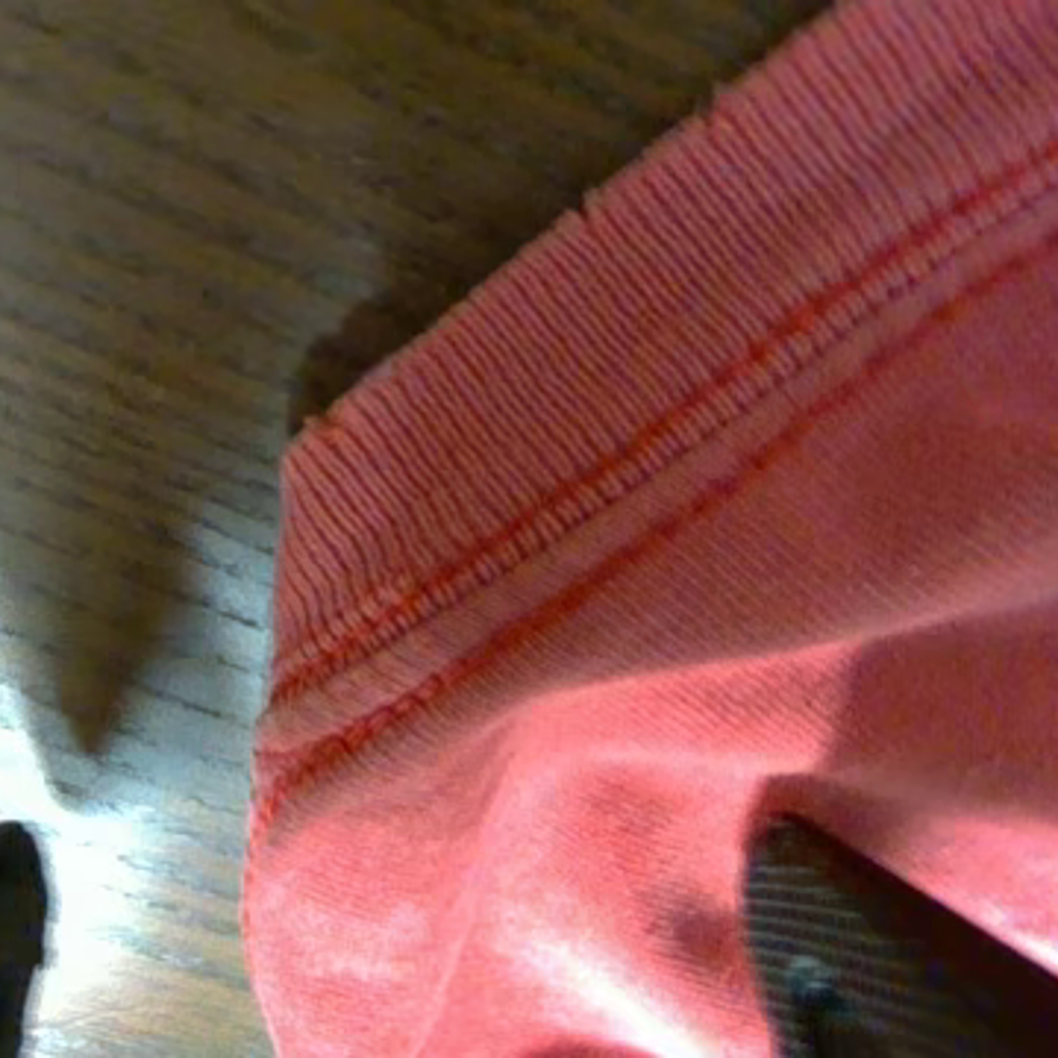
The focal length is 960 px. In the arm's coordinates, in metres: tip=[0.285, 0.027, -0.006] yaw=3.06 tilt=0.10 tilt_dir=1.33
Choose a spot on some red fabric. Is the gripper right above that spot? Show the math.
Red fabric: pixel (812, 518)
Where the gripper would land: (387, 868)
Error right in the picture ≈ 0.032 m
Error up in the picture ≈ 0.042 m
Picture right, in the arm's axes = (cos(yaw), sin(yaw)) = (cos(3.06), sin(3.06)) = (-0.997, 0.082)
Picture up, in the arm's axes = (-sin(yaw), cos(yaw)) = (-0.082, -0.997)
Move = error right × picture right + error up × picture up = 0.032 × (-0.997, 0.082) + 0.042 × (-0.082, -0.997) = (-0.035, -0.039) m
Target = tip + move = (0.285, 0.027) + (-0.035, -0.039) = (0.250, -0.012) m
Distance to move = √((-0.035)² + (-0.039)²) = 0.052 m
Lined up (within 0.02 m)? 0.052 ≥ 0.02, so no
